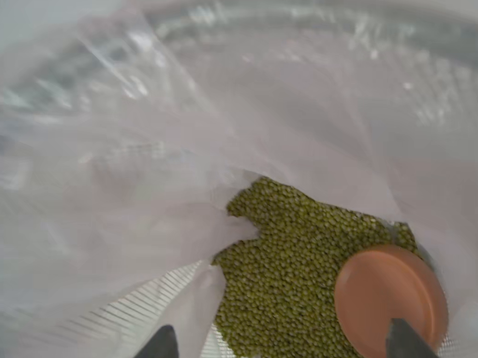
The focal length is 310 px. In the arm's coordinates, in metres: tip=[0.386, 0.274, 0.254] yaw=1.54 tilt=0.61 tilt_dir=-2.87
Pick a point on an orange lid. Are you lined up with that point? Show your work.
Orange lid: pixel (385, 285)
Spot straight below the gripper: (306, 248)
Gap right in the picture ≈ 0.063 m
Gap up in the picture ≈ -0.022 m
Picture right, in the arm's axes = (cos(yaw), sin(yaw)) = (cos(1.54), sin(1.54)) = (0.031, 1.000)
Picture up, in the arm's axes = (-sin(yaw), cos(yaw)) = (-1.000, 0.031)
Move = gap right * picture right + gap up * picture up = 0.063 * (0.031, 1.000) + (-0.022) * (-1.000, 0.031) = (0.024, 0.062) m
Goal = tip + move = (0.386, 0.274) + (0.024, 0.062) = (0.410, 0.336) m
Length of the move = sqrt(0.024^2 + 0.062^2) = 0.066 m
Lined up (within 0.02 m)? 0.066 >= 0.02, so no
